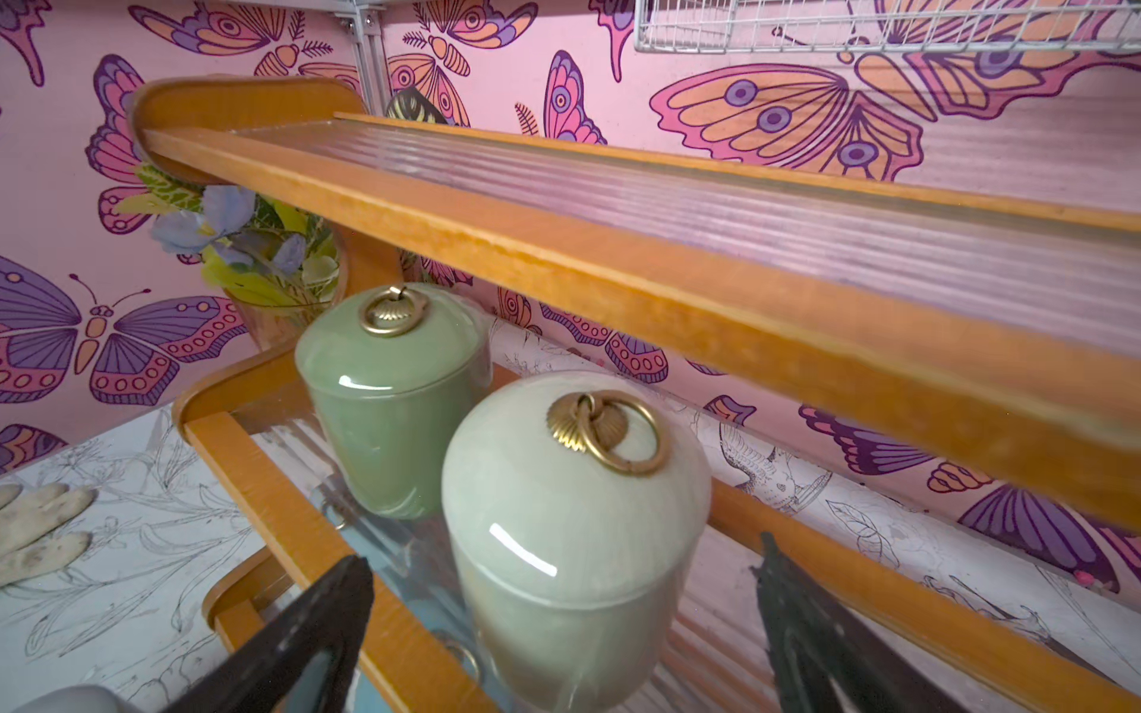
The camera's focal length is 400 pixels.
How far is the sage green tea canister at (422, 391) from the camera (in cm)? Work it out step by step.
True span ≈ 7.0 cm
Edge pixels: (325, 432), (490, 364)
Span in pixels = √((490 - 325)² + (432 - 364)²) = 178 px
Distance = focal length × true span / span in pixels = 400 × 7.0 / 178 = 15.7 cm
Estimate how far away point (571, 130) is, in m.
0.469
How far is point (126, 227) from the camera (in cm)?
46.0
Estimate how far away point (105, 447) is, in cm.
42.0
